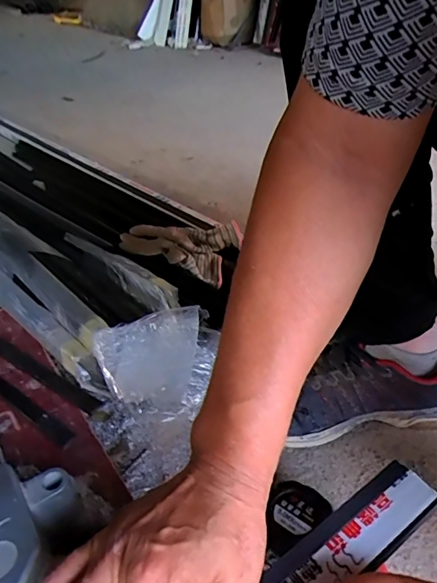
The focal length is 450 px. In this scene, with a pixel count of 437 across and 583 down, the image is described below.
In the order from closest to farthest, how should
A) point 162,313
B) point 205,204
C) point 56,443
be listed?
point 56,443, point 162,313, point 205,204

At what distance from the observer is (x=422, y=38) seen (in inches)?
8.83

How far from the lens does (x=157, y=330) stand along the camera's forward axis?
0.518m

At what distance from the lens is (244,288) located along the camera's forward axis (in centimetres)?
30.4

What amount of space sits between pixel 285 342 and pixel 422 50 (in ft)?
0.586

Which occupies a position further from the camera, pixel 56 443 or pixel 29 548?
pixel 56 443

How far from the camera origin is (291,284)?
0.949 ft

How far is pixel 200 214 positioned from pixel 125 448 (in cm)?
58.0

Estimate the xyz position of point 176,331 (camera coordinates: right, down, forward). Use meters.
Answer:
(-0.049, 0.046, 0.516)

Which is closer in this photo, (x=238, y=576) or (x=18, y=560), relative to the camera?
(x=238, y=576)

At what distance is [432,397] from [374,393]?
2.55 inches

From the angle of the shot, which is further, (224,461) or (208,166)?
(208,166)

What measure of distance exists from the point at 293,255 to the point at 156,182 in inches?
35.65

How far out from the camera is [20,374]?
0.545 metres

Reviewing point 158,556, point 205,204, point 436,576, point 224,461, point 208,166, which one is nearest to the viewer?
point 158,556

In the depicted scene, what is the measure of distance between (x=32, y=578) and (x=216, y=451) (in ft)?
0.513

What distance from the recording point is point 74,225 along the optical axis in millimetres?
818

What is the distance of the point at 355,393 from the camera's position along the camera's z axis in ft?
1.609

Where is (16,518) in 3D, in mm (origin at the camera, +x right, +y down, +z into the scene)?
(-148, 167, 329)

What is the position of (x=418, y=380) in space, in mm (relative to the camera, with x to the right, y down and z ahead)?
(216, 97, 485)

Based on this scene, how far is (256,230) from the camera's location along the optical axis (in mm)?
300

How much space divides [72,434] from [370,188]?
381 mm

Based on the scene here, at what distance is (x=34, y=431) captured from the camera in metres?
0.480
